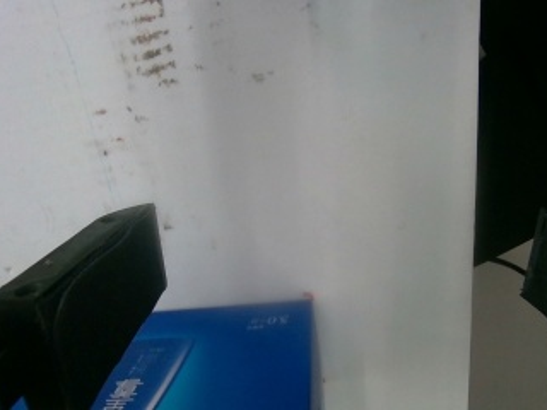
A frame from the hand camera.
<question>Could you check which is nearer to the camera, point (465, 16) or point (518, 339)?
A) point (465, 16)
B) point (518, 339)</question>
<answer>A</answer>
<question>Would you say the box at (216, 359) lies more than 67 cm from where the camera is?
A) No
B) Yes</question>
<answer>A</answer>
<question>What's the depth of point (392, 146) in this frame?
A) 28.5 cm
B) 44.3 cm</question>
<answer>A</answer>
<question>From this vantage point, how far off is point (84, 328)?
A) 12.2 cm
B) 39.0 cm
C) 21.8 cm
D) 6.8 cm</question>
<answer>D</answer>
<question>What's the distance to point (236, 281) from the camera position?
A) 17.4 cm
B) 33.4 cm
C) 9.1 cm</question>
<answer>B</answer>
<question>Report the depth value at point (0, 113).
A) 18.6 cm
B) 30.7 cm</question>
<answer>B</answer>
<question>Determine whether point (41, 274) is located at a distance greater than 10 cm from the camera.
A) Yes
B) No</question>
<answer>B</answer>
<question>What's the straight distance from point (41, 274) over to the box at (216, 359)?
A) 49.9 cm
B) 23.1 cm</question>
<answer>B</answer>
